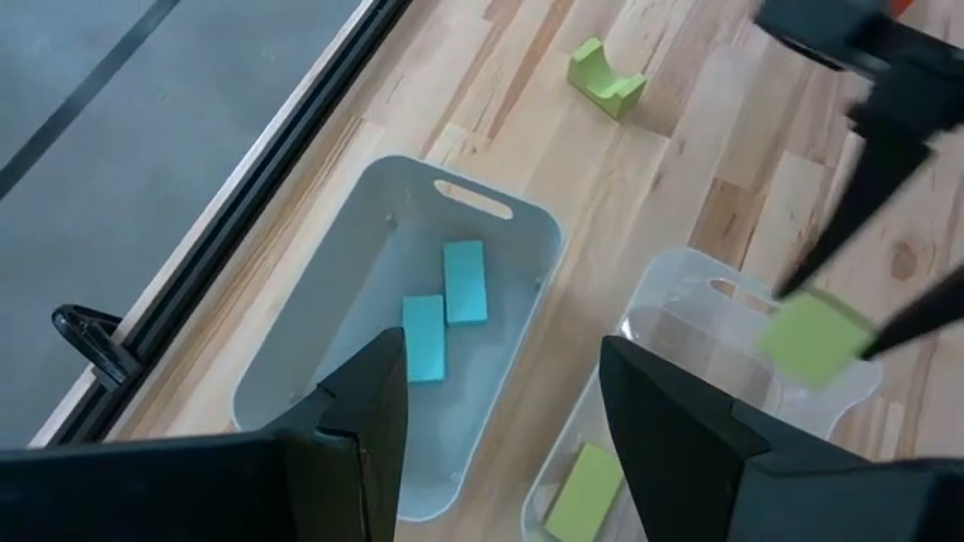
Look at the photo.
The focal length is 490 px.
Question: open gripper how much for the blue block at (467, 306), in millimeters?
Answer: 29 mm.

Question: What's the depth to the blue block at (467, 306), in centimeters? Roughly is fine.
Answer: 35 cm.

